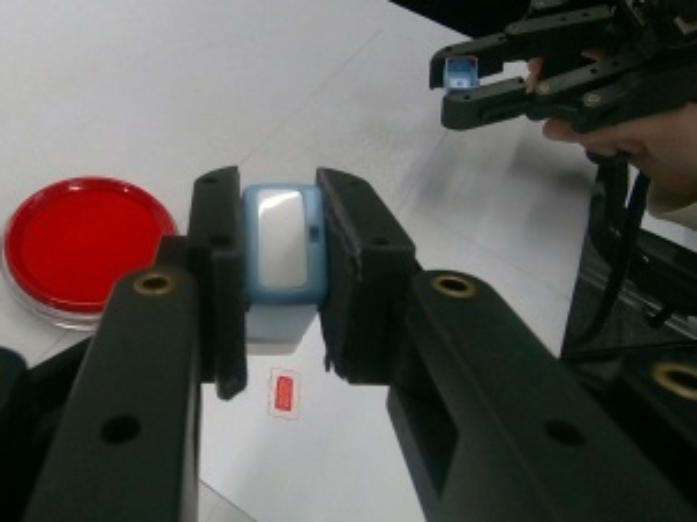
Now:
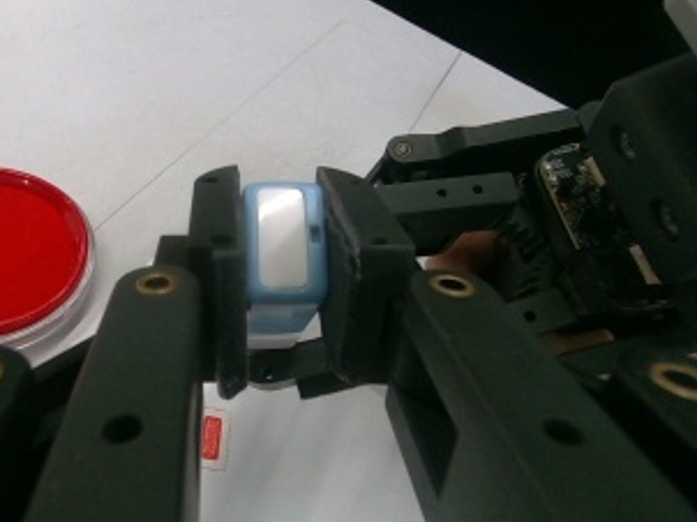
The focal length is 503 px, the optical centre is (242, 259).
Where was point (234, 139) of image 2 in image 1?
[288, 145]
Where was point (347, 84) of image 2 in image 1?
[387, 88]
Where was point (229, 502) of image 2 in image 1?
[303, 444]
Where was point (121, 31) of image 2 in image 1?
[183, 55]
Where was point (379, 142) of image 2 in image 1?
[420, 140]
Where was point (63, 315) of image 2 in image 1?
hidden
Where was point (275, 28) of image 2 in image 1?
[319, 42]
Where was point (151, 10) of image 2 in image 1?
[208, 34]
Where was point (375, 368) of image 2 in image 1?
on the gripper
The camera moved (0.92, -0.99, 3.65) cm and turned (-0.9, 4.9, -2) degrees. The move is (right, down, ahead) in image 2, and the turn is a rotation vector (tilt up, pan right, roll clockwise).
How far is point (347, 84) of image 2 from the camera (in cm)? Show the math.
Match in image 1: (387, 88)
Lens distortion: small
Without the rotation = (387, 88) rotated by (0.9, -4.9, 2) degrees = (348, 87)
Shift in y = 87 - 84 = 3 px, too small to triangulate
Depth ≈ 34.4 cm
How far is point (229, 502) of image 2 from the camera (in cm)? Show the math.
Match in image 1: (303, 444)
Lens distortion: small
Without the rotation = (303, 444) rotated by (0.9, -4.9, 2) degrees = (253, 435)
Shift in y = 435 - 502 = -67 px
Pixels from centre = 435 - 259 = 176 px
Depth = (focal length × move down - pixels from centre × move ahead) / shift = (503 × (-0.99) - 176 × 3.65) / (-67) = (-497.97 - 642.4) / (-67) = -1140.37 / (-67) = 17.0 cm
